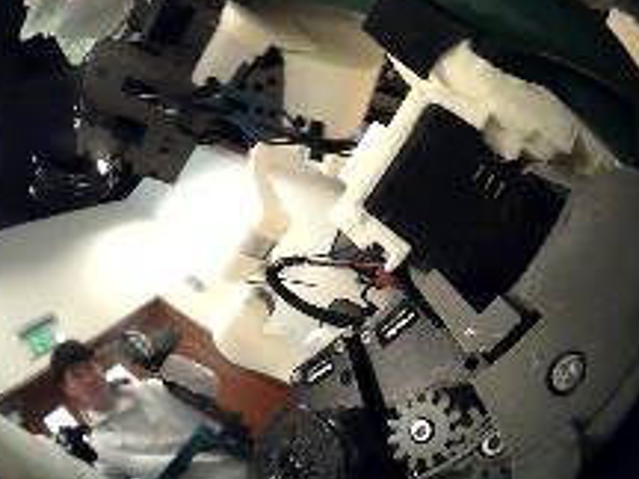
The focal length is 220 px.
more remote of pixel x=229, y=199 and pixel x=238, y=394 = pixel x=229, y=199
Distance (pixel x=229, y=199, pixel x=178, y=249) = 94cm
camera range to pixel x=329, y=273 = 233cm
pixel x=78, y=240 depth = 141cm
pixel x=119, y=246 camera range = 167cm
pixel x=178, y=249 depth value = 203cm
